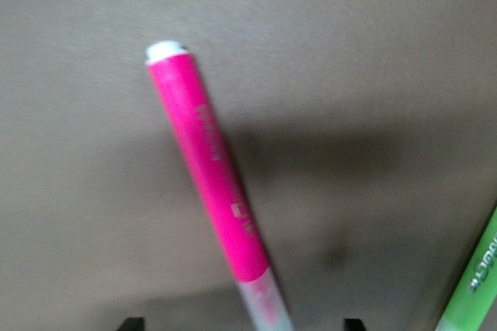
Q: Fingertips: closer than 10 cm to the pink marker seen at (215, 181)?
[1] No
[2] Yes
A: 2
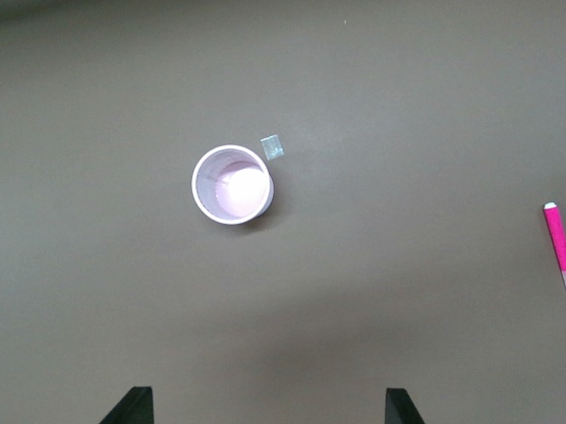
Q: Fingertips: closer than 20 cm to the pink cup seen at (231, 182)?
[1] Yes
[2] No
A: 2
